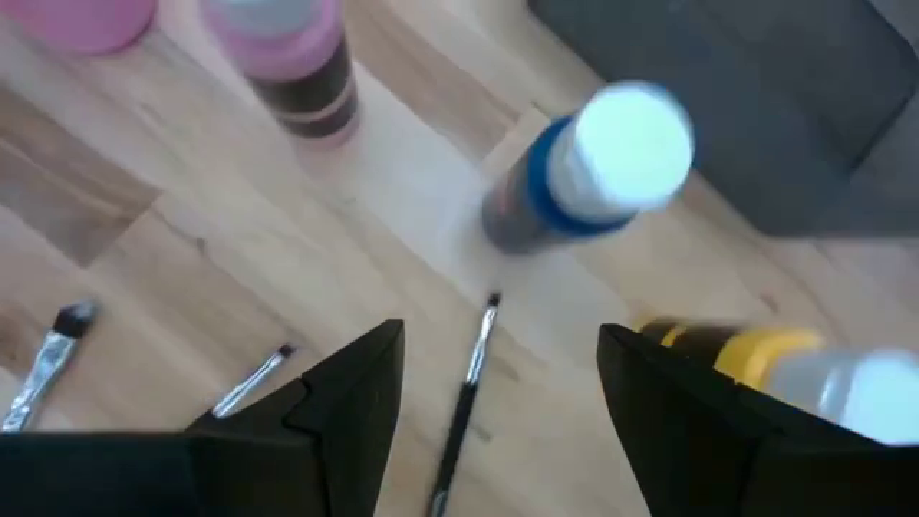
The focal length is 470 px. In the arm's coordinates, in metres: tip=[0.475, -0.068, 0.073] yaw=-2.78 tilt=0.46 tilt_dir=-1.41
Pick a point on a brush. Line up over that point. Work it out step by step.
Brush: at (467, 381)
Where the gripper would land: (465, 324)
Error right in the image ≈ 0.001 m
Error up in the image ≈ -0.023 m
Image right, in the arm's axes = (cos(yaw), sin(yaw)) = (cos(-2.78), sin(-2.78)) = (-0.935, -0.354)
Image up, in the arm's axes = (-sin(yaw), cos(yaw)) = (0.354, -0.935)
Move = error right × image right + error up × image up = 0.001 × (-0.935, -0.354) + (-0.023) × (0.354, -0.935) = (-0.009, 0.021) m
Goal = tip + move = (0.475, -0.068) + (-0.009, 0.021) = (0.466, -0.047) m
Distance to move = √((-0.009)² + 0.021²) = 0.023 m
Lined up to begin with (within 0.02 m)? 0.023 ≥ 0.02, so no
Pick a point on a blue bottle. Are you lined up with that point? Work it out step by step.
Blue bottle: at (583, 171)
Where the gripper would land: (465, 324)
Error right in the image ≈ 0.015 m
Error up in the image ≈ 0.036 m
Image right, in the arm's axes = (cos(yaw), sin(yaw)) = (cos(-2.78), sin(-2.78)) = (-0.935, -0.354)
Image up, in the arm's axes = (-sin(yaw), cos(yaw)) = (0.354, -0.935)
Move = error right × image right + error up × image up = 0.015 × (-0.935, -0.354) + 0.036 × (0.354, -0.935) = (-0.001, -0.039) m
Goal = tip + move = (0.475, -0.068) + (-0.001, -0.039) = (0.474, -0.107) m
Distance to move = √((-0.001)² + (-0.039)²) = 0.039 m
Lined up (within 0.02 m)? 0.039 ≥ 0.02, so no
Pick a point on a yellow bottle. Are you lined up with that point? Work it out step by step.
Yellow bottle: at (790, 365)
Where the gripper would land: (465, 324)
Error right in the image ≈ 0.078 m
Error up in the image ≈ -0.008 m
Image right, in the arm's axes = (cos(yaw), sin(yaw)) = (cos(-2.78), sin(-2.78)) = (-0.935, -0.354)
Image up, in the arm's axes = (-sin(yaw), cos(yaw)) = (0.354, -0.935)
Move = error right × image right + error up × image up = 0.078 × (-0.935, -0.354) + (-0.008) × (0.354, -0.935) = (-0.076, -0.020) m
Goal = tip + move = (0.475, -0.068) + (-0.076, -0.020) = (0.399, -0.088) m
Distance to move = √((-0.076)² + (-0.020)²) = 0.079 m
Lined up (within 0.02 m)? 0.079 ≥ 0.02, so no
